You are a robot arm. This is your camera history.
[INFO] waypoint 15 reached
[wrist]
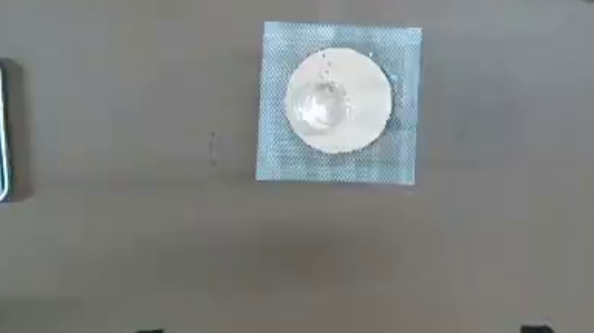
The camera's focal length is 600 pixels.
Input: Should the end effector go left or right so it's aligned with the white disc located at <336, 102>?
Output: left
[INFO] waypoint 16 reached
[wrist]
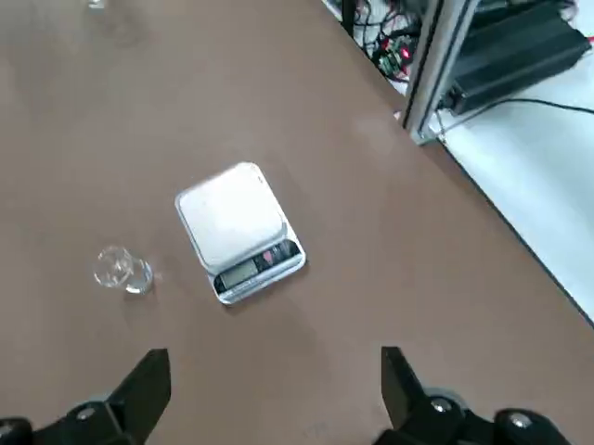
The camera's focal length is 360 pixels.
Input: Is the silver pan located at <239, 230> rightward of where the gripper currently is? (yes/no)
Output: no
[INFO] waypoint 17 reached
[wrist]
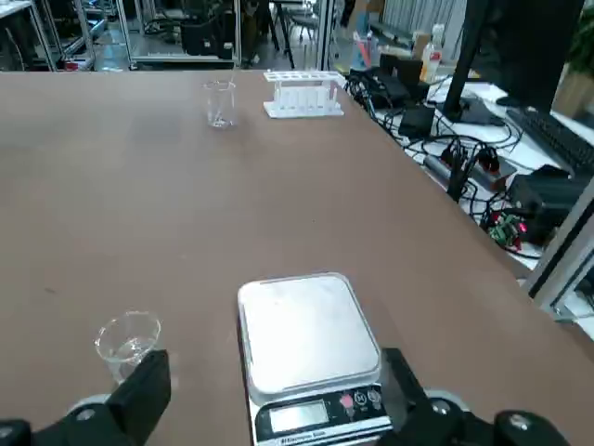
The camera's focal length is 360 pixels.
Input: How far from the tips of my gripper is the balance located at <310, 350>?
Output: 24.1 centimetres
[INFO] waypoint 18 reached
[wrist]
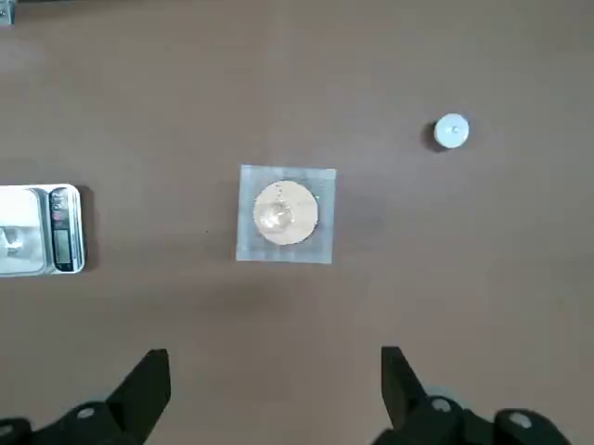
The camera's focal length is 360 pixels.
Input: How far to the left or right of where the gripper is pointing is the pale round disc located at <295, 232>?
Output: right by 0.4 centimetres
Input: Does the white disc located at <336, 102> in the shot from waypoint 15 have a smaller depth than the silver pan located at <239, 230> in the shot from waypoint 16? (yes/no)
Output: yes
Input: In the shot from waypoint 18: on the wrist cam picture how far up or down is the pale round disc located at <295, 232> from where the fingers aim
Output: up by 0.8 centimetres
